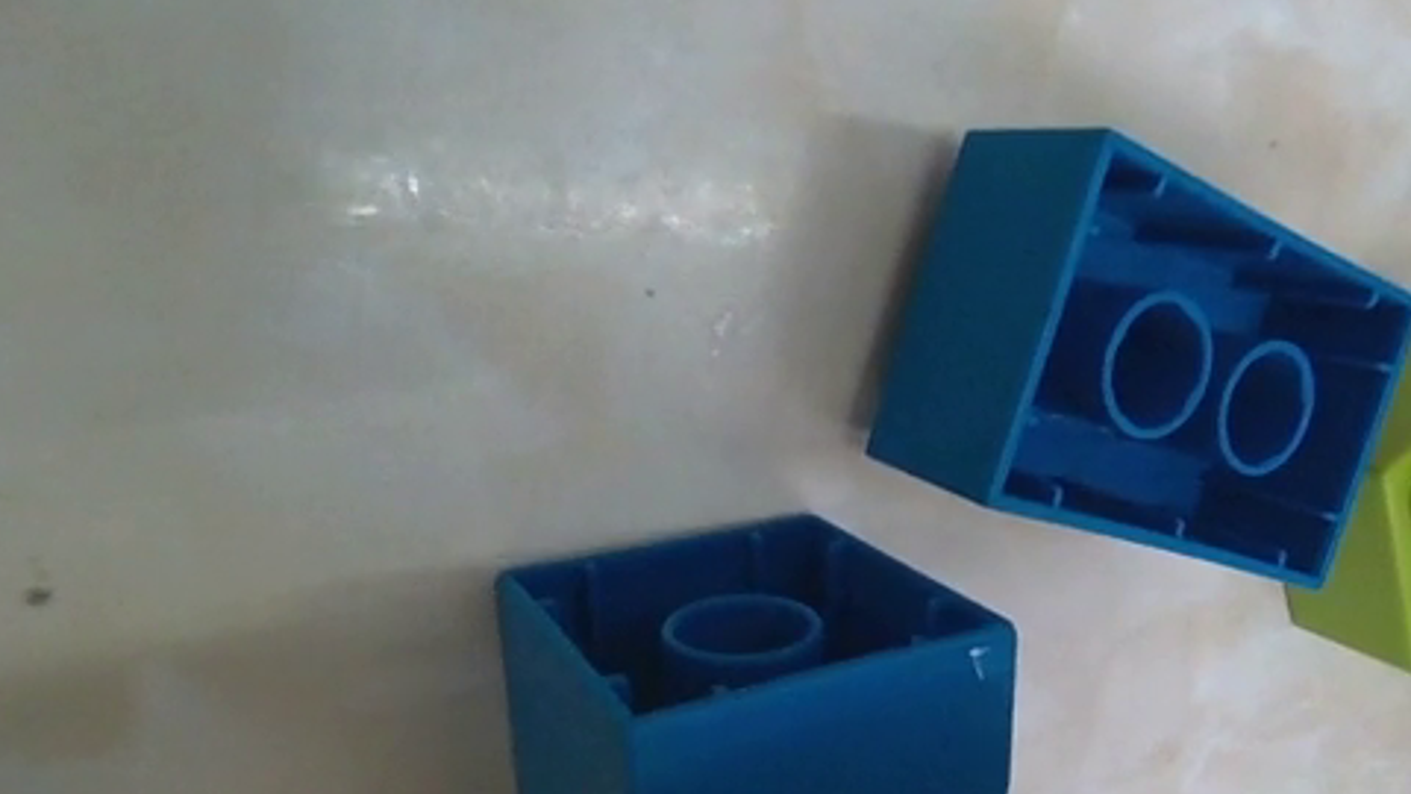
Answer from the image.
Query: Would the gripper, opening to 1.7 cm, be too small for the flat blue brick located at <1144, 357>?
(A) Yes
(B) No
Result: (A)
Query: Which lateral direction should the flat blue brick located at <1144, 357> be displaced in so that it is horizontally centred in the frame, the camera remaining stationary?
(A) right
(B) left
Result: (B)
